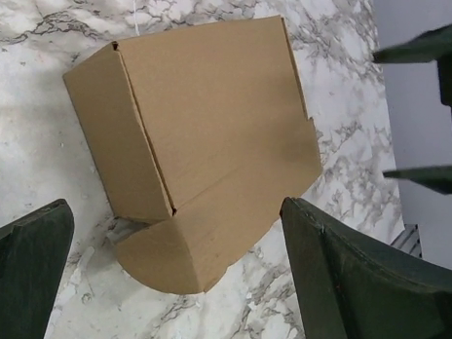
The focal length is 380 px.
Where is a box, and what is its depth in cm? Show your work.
Pixel: (199, 130)
Endpoints: (168, 31), (236, 260)
Apparent size = sqrt((236 - 168)**2 + (260 - 31)**2) = 239 px
True size ~ 14.1 cm
Depth = focal length * true size / apparent size = 380 * 14.1 / 239 = 22.4 cm
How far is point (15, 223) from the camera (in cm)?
11.5
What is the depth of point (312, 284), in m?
0.116
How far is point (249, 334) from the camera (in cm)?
33.1
